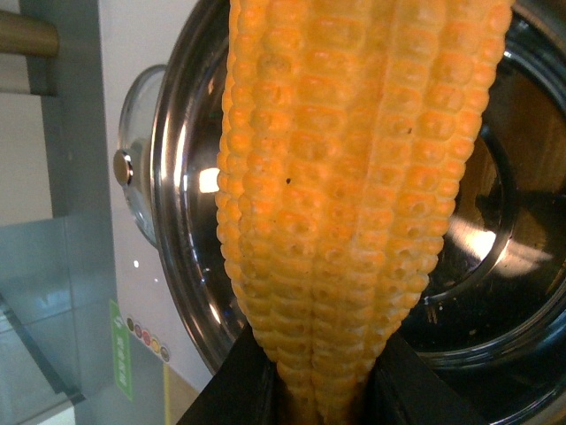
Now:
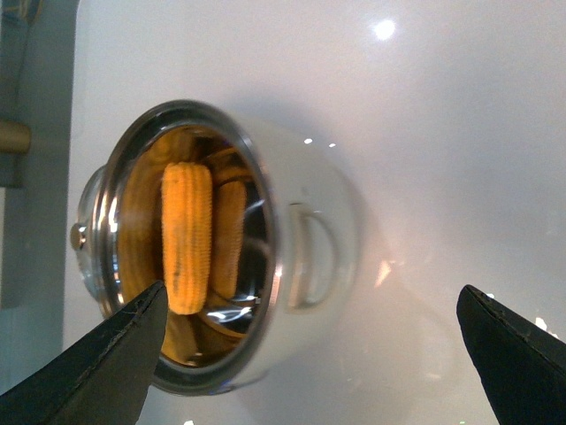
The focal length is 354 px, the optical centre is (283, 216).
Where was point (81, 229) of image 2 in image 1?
[127, 158]
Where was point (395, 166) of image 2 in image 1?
out of view
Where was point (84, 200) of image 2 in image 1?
[125, 117]
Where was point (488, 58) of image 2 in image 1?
out of view
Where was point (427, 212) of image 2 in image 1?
out of view
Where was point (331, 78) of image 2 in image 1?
out of view
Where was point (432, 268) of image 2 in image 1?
out of view
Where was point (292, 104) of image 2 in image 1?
out of view
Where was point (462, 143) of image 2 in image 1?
out of view
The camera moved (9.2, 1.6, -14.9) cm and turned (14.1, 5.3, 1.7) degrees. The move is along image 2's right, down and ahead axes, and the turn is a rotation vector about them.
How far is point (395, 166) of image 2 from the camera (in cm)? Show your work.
Same point in image 1: out of view, so can't triangulate
Depth: about 32.9 cm
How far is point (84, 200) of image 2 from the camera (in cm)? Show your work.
Same point in image 1: (125, 117)
Lens distortion: small
Without the rotation = (125, 117) rotated by (-14.1, -5.3, -1.7) degrees = (89, 209)
Shift in y = 209 - 200 = 9 px, too small to triangulate
Depth: about 60.1 cm
